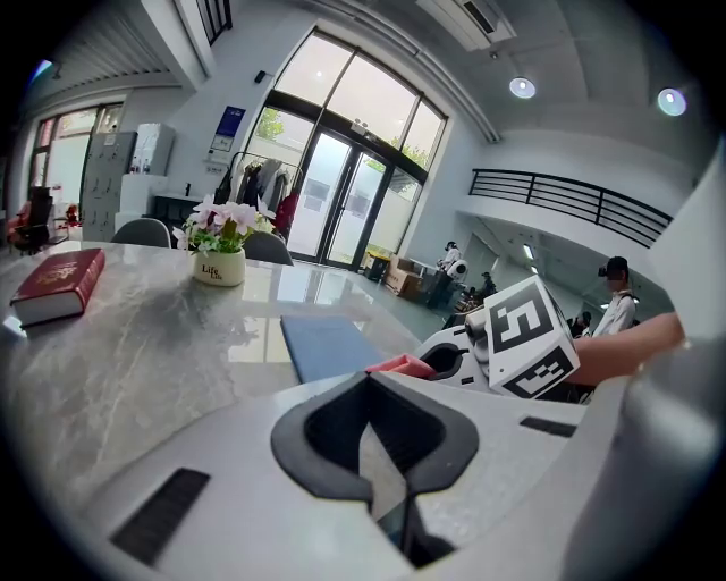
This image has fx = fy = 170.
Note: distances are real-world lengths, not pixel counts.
Point column 467, row 210 lies at a distance from point column 280, row 203 of about 4.21 meters.
Of point column 280, row 203 and point column 506, row 338, the more remote from the camera is point column 280, row 203.
As far as I can tell, point column 305, row 148 is 2.37 meters from the camera.
The estimated depth of point column 450, row 161 from the camera is 3.27 meters.
